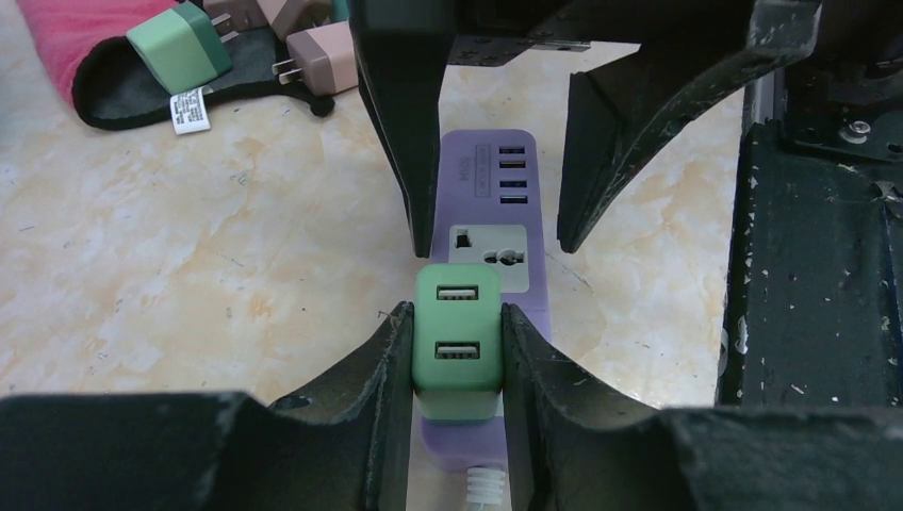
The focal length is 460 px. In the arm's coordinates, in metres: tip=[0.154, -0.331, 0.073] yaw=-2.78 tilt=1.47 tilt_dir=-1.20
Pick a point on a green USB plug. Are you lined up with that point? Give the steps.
Green USB plug: pixel (456, 369)
Where the gripper would land if lowered straight down: (459, 315)
Offset right in the picture ~ 0.001 m
Offset up in the picture ~ -0.024 m
Picture right, in the arm's axes = (cos(yaw), sin(yaw)) = (cos(-2.78), sin(-2.78)) = (-0.935, -0.354)
Picture up, in the arm's axes = (-sin(yaw), cos(yaw)) = (0.354, -0.935)
Move = offset right * picture right + offset up * picture up = 0.001 * (-0.935, -0.354) + (-0.024) * (0.354, -0.935) = (-0.009, 0.022) m
Target = tip + move = (0.154, -0.331) + (-0.009, 0.022) = (0.145, -0.309) m
Distance to move = sqrt((-0.009)**2 + 0.022**2) = 0.024 m
Lined up (within 0.02 m)? 0.024 >= 0.02, so no
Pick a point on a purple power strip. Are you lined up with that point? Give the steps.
Purple power strip: pixel (487, 191)
Where the gripper would land if lowered straight down: (459, 315)
Offset right in the picture ~ 0.012 m
Offset up in the picture ~ 0.076 m
Picture right, in the arm's axes = (cos(yaw), sin(yaw)) = (cos(-2.78), sin(-2.78)) = (-0.935, -0.354)
Picture up, in the arm's axes = (-sin(yaw), cos(yaw)) = (0.354, -0.935)
Move = offset right * picture right + offset up * picture up = 0.012 * (-0.935, -0.354) + 0.076 * (0.354, -0.935) = (0.016, -0.075) m
Target = tip + move = (0.154, -0.331) + (0.016, -0.075) = (0.170, -0.406) m
Distance to move = sqrt(0.016**2 + (-0.075)**2) = 0.077 m
Lined up (within 0.02 m)? 0.077 >= 0.02, so no
